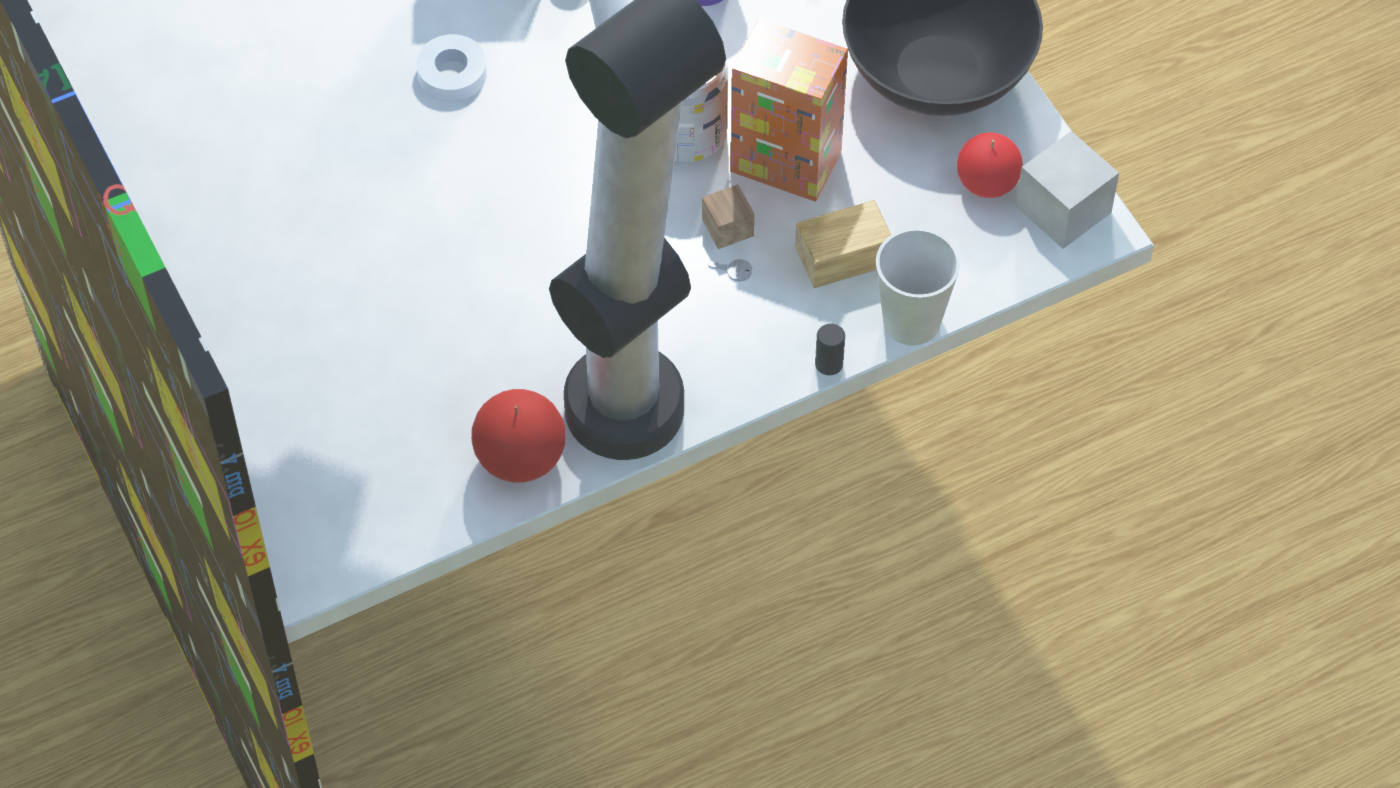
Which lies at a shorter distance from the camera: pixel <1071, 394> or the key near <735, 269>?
The key near <735, 269>.
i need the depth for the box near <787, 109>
2.90 meters.
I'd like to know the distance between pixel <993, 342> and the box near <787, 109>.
1.10 meters.
